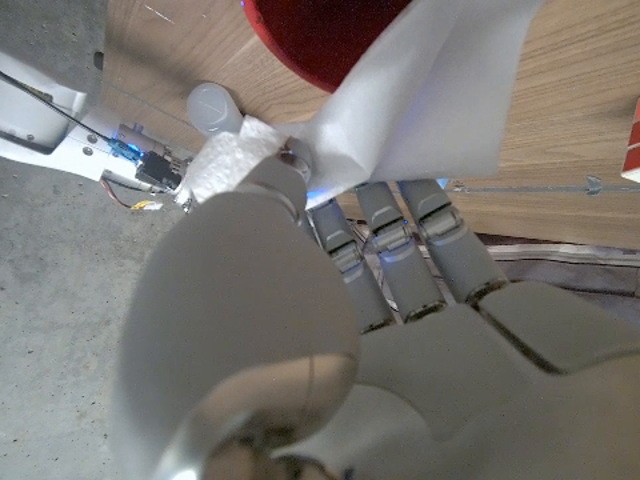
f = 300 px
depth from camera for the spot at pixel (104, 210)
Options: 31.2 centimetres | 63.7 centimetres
63.7 centimetres
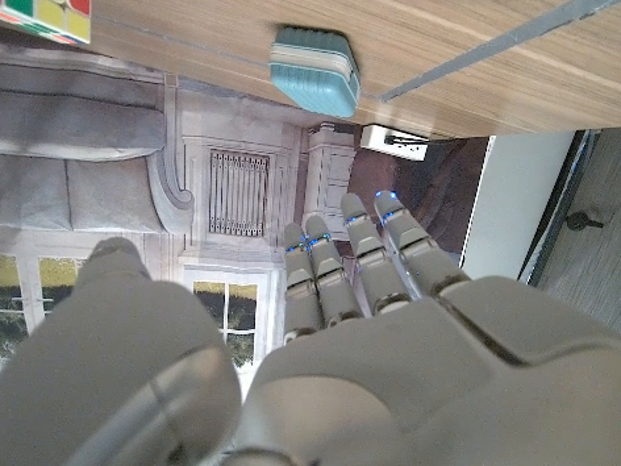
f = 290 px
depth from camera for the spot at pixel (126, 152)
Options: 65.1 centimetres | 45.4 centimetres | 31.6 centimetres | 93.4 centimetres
65.1 centimetres
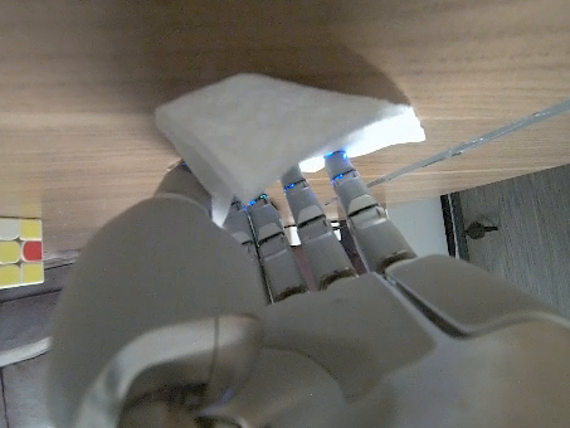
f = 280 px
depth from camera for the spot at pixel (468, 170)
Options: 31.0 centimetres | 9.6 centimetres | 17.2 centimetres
31.0 centimetres
